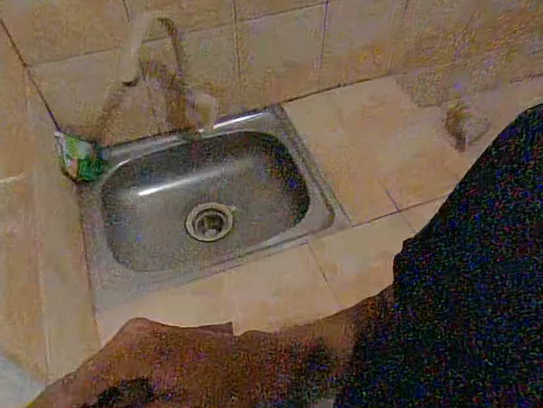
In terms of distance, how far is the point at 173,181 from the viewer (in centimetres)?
104.8

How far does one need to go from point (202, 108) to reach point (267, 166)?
0.20m

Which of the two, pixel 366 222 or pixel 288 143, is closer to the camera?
pixel 366 222

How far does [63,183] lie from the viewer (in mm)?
927

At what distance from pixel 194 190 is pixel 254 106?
9.23 inches

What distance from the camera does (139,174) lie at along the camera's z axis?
3.337 ft

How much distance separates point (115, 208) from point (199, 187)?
191 mm

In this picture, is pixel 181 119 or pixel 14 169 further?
pixel 181 119

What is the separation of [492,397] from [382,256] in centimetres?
45.4

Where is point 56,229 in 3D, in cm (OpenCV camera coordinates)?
(-43.2, 5.2, 92.7)

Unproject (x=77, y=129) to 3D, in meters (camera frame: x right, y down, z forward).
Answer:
(-0.397, -0.152, 0.941)

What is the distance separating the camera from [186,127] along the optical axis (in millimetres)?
1051

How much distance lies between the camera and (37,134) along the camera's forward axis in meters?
0.89

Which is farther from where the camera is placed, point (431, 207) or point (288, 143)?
point (288, 143)

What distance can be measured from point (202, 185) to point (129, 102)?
24.5cm

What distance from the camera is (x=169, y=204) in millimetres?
1060

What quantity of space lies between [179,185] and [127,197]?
0.389ft

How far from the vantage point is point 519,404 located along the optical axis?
1.394 ft

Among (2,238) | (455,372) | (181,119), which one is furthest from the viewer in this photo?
(181,119)

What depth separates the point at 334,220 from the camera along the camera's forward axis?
3.020 feet

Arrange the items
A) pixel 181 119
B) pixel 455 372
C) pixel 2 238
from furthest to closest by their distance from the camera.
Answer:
pixel 181 119
pixel 2 238
pixel 455 372

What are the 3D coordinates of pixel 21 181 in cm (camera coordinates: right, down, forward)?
(-47.6, -4.3, 87.6)

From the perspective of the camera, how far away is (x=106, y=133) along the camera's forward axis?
3.219ft
